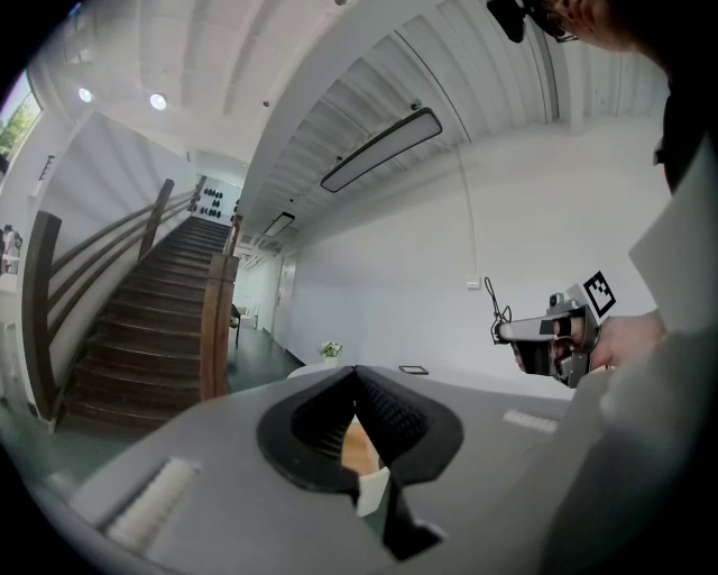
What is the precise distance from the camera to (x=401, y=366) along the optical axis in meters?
0.993

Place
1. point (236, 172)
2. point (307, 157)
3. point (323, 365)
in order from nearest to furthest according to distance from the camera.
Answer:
point (323, 365), point (307, 157), point (236, 172)

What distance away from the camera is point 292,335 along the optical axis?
300.1 cm

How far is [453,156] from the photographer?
3.963 feet

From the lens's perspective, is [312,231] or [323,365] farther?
[312,231]

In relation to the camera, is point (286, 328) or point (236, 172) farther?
point (236, 172)

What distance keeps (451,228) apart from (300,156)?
1.717 meters

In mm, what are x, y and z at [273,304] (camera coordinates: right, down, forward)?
(-2147, 495, 4087)

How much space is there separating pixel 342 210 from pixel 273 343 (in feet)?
10.494

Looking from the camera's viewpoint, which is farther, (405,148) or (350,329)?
(350,329)

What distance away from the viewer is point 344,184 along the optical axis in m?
1.522

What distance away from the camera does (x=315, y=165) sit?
1.688m

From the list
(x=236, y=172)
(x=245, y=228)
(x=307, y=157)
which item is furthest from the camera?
(x=236, y=172)

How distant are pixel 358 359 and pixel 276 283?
131.05 inches

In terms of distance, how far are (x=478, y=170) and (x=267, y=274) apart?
17.790 feet

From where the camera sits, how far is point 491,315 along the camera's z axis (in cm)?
90.3

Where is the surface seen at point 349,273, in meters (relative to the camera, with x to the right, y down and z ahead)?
(-0.087, -0.149, 2.037)

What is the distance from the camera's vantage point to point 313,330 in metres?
2.432

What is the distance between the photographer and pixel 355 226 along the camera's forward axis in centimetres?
211.1

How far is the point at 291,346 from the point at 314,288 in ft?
4.279

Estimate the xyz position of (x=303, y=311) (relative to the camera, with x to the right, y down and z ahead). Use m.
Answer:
(-0.904, 0.442, 2.789)

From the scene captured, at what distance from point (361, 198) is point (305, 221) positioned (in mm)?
1528

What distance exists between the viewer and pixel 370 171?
1719mm
